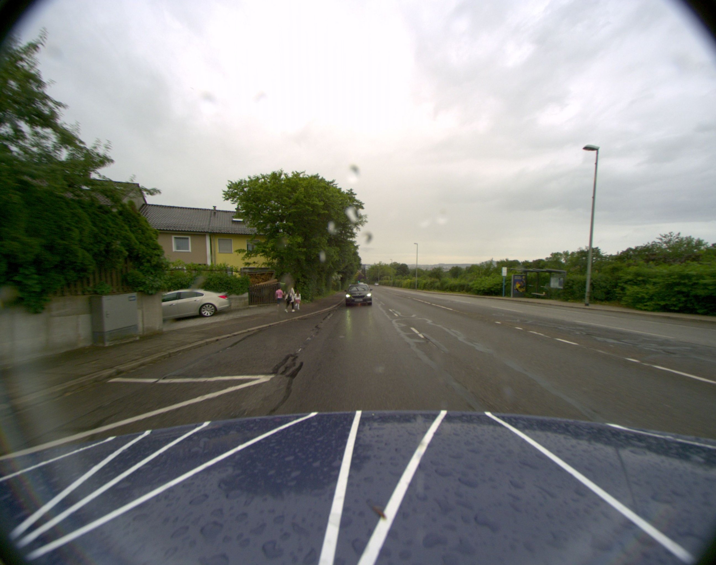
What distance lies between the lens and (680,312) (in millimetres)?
12599

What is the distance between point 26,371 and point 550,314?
18002mm

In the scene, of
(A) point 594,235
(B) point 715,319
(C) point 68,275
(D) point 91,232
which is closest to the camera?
(C) point 68,275

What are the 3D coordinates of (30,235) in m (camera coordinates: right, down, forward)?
(-5.88, -0.89, 4.49)

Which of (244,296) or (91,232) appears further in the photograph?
(244,296)

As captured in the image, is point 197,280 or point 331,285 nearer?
point 197,280

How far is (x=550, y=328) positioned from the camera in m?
8.67

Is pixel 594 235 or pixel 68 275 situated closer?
pixel 68 275

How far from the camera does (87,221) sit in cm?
569

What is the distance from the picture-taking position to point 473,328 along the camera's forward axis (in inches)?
349

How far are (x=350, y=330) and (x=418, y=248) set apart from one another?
47.7 m

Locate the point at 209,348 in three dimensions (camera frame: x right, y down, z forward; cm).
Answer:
(-411, 173, 692)

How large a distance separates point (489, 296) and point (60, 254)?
32.2 metres

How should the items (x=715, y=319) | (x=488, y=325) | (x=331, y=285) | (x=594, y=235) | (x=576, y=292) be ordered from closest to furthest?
(x=488, y=325)
(x=715, y=319)
(x=594, y=235)
(x=576, y=292)
(x=331, y=285)

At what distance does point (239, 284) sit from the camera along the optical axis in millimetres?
14776

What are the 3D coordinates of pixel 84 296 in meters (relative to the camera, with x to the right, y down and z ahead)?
(-6.33, 0.26, 5.78)

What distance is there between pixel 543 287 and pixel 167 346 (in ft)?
91.1

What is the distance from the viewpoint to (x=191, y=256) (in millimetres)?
23013

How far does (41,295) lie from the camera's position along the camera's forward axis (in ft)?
16.0

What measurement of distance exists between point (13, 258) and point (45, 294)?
881 mm

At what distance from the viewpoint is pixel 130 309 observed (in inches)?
253

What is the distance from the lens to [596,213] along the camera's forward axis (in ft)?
53.3

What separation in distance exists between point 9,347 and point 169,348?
2.43 meters
